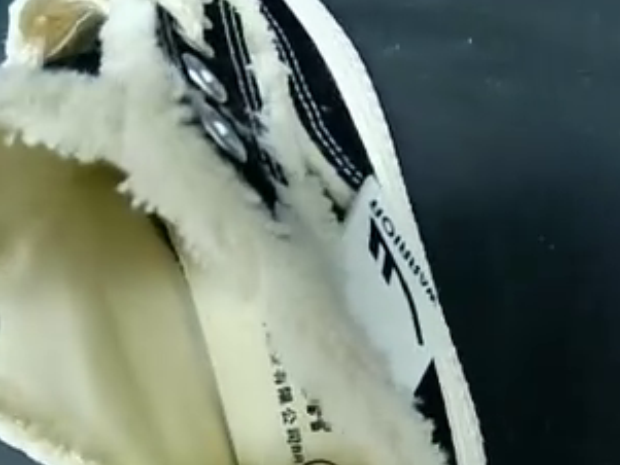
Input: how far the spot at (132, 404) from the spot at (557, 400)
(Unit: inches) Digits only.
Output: 4.6
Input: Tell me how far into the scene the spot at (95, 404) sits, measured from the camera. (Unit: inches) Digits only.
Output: 3.3
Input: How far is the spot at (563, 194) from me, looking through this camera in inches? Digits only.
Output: 4.6
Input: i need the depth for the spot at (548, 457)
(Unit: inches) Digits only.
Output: 4.1
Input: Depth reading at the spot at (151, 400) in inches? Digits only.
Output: 3.7
